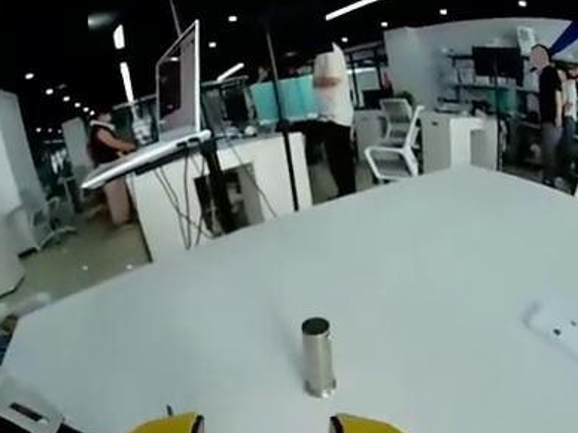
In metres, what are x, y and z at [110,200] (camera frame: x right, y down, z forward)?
(-1.974, -0.257, 3.166)

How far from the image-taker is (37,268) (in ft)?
8.58

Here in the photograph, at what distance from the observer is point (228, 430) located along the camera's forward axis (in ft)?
0.61

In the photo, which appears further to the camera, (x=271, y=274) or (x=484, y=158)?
(x=484, y=158)

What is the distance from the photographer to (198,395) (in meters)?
0.22

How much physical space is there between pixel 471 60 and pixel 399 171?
12.638 ft

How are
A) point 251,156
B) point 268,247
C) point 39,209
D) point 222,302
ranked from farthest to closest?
1. point 39,209
2. point 251,156
3. point 268,247
4. point 222,302

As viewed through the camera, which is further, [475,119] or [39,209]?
[39,209]

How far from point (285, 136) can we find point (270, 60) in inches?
18.13

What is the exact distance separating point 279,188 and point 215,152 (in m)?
1.32

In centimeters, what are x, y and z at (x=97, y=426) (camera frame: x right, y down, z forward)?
(-16.0, 17.1, 18.5)

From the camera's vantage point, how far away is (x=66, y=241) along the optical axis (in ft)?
10.91

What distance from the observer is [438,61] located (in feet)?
15.88

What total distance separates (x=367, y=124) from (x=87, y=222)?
418.0cm

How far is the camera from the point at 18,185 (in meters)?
2.74

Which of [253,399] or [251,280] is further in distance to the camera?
[251,280]

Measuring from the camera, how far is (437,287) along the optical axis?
32.2cm

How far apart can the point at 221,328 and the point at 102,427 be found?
0.519 feet

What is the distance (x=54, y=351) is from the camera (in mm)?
284

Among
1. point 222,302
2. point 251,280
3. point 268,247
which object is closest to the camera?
point 222,302

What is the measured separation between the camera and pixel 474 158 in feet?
10.34

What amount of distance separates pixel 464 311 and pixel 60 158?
537.4 cm

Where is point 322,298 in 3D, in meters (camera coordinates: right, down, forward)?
(0.038, 0.088, 0.335)
